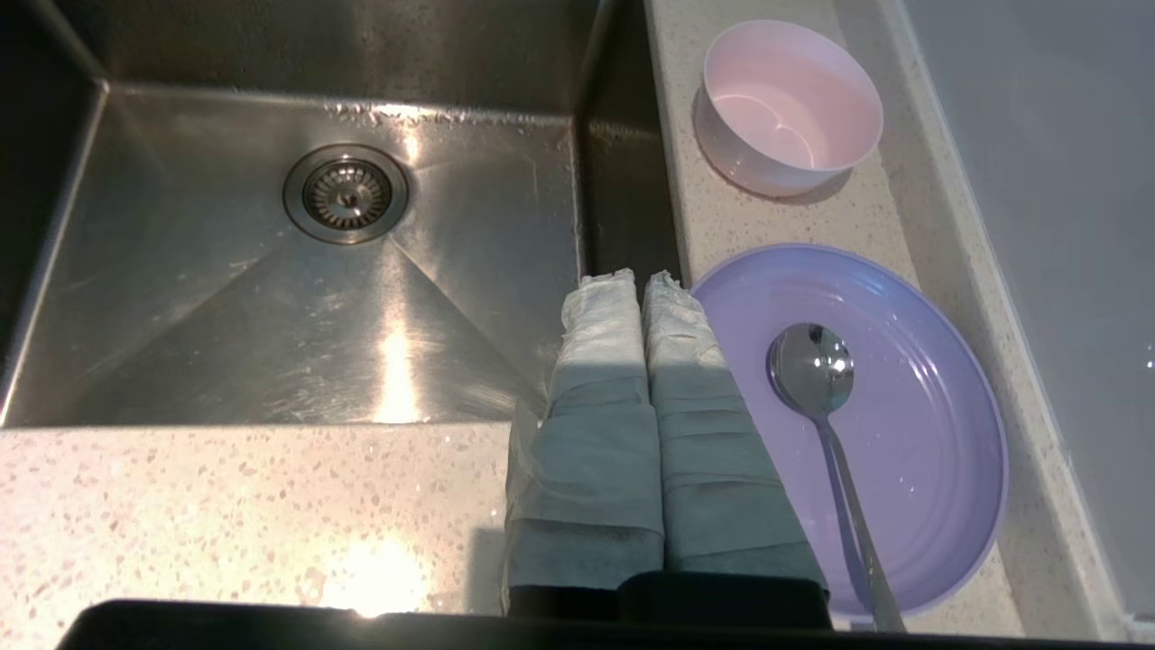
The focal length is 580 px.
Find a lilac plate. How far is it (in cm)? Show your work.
Location: (916, 422)
Opposite edges: (799, 244), (952, 594)
Size in the image = sqrt((952 - 799)^2 + (594 - 244)^2) = 382 px
True size: about 19.4 cm
Depth = focal length * true size / size in the image = 580 * 19.4 / 382 = 29.5 cm
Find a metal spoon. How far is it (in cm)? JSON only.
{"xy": [808, 359], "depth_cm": 32.1}
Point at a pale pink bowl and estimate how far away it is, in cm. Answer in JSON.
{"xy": [788, 106], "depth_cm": 41.3}
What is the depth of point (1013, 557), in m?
0.304
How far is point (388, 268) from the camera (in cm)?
56.1
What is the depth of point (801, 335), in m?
0.324
